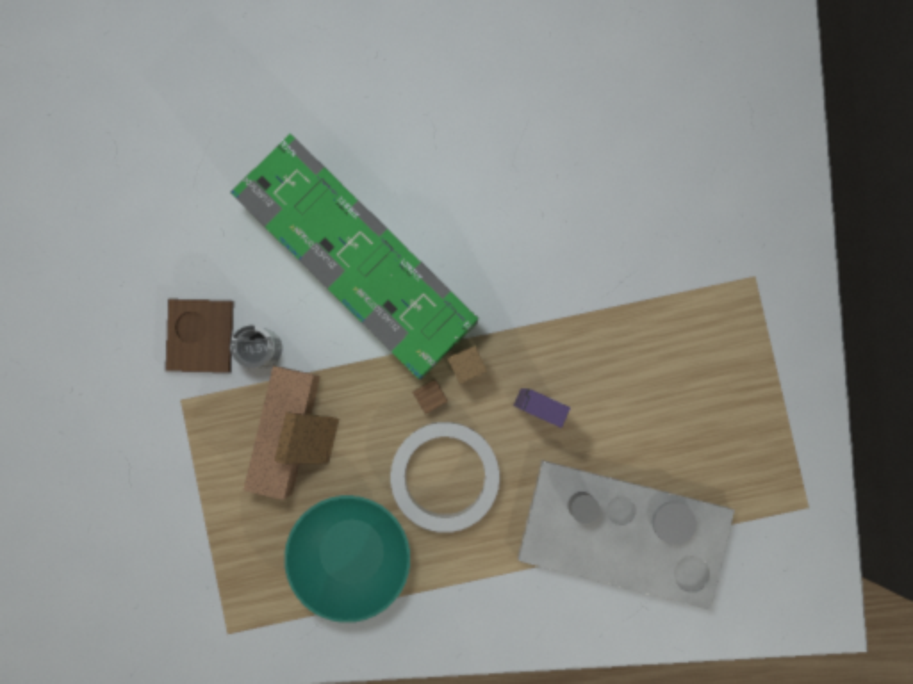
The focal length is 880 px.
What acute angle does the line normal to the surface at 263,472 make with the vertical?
roughly 0°

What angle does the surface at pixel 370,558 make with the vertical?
roughly 90°

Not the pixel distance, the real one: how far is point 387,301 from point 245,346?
roughly 0.16m

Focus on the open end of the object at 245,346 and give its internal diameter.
roughly 0.03m

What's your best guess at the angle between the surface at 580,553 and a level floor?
roughly 0°

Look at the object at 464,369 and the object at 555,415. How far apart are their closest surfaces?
roughly 0.04m

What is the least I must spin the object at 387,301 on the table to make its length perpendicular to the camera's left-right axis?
roughly 44°

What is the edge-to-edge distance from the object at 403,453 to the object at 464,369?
roughly 0.04m

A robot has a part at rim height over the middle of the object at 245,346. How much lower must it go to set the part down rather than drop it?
roughly 0.04m

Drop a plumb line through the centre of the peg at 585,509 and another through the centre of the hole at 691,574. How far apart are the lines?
roughly 0.12m

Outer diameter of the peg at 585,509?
roughly 0.03m

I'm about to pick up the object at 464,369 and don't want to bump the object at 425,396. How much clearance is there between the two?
roughly 0.02m

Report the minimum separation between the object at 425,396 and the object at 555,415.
roughly 0.06m

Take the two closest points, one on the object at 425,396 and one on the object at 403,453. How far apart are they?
roughly 0.01m

